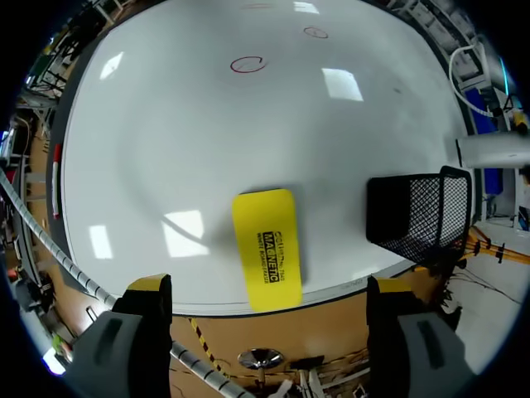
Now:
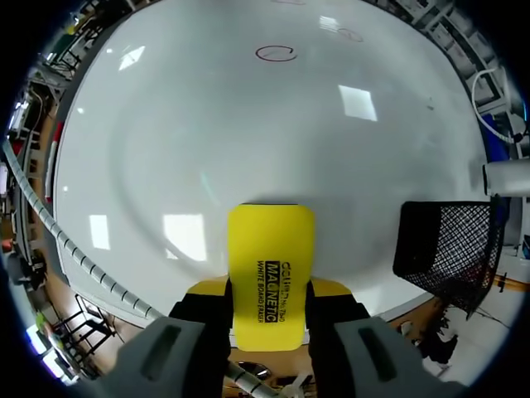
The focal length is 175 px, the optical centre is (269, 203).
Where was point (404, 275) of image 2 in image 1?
[378, 242]
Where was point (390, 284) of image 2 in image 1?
[369, 252]
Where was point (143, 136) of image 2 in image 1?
[146, 149]
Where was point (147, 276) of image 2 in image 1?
[163, 262]
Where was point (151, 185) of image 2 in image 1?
[159, 187]
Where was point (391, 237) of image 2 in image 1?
[359, 209]
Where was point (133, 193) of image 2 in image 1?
[145, 196]
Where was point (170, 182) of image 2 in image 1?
[174, 183]
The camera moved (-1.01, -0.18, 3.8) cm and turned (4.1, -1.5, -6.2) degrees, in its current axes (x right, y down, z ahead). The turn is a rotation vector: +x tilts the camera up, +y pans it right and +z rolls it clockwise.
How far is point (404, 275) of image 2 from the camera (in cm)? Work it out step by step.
In image 1: (378, 242)
Lens distortion: too large to triangulate
Estimated depth ~ 11.0 cm
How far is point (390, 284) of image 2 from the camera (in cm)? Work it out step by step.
In image 1: (369, 252)
Lens distortion: too large to triangulate
Estimated depth ~ 12.7 cm
